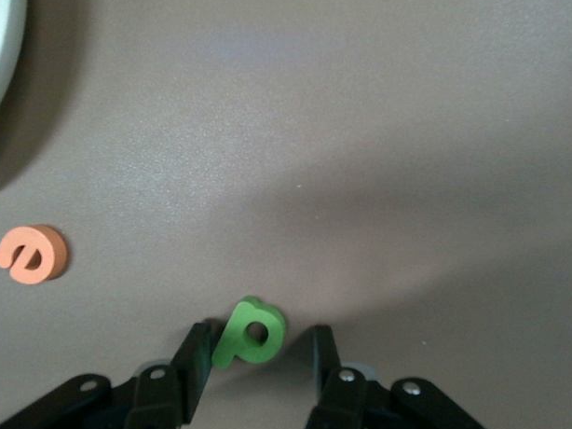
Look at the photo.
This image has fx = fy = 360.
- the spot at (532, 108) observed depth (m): 0.14
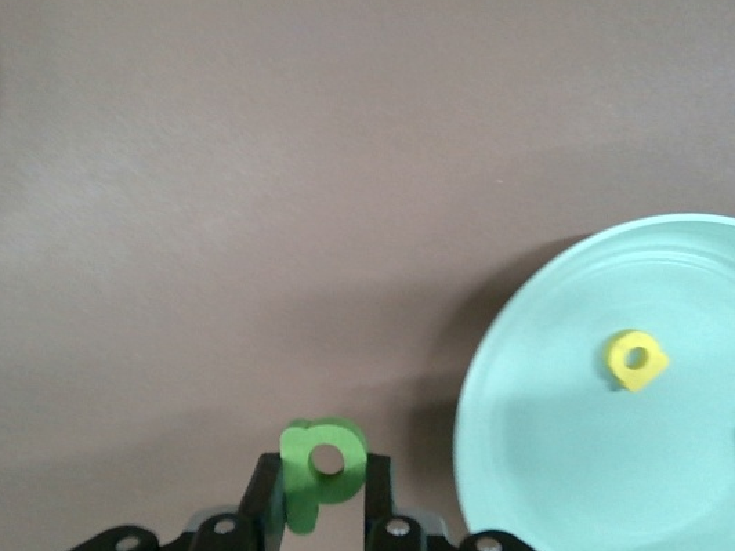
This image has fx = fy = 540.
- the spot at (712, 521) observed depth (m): 0.26
